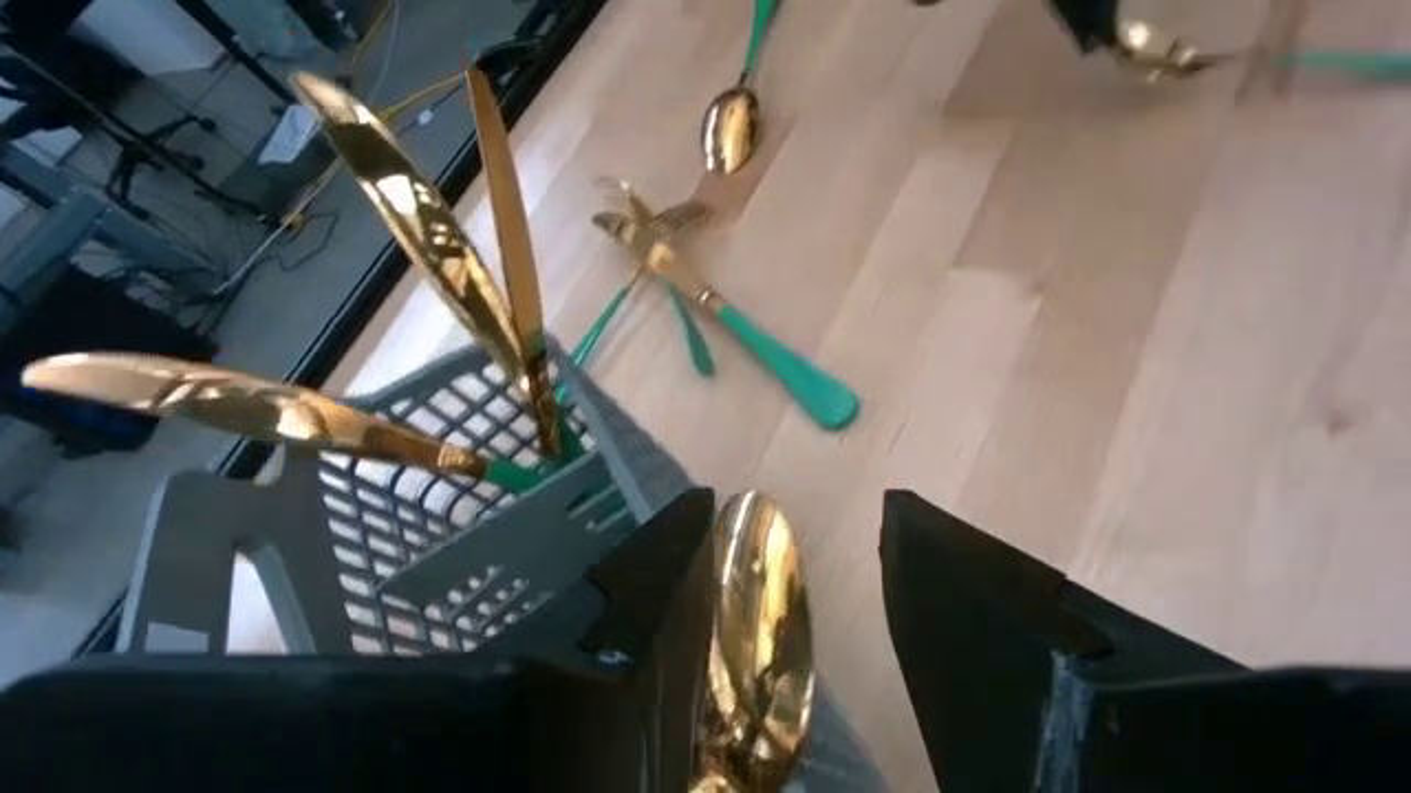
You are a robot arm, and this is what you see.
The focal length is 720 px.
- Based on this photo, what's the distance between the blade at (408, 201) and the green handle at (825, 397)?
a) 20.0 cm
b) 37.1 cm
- a
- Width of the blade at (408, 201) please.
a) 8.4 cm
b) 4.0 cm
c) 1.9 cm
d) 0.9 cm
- c
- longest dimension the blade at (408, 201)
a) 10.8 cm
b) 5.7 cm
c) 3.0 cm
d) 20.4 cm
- a
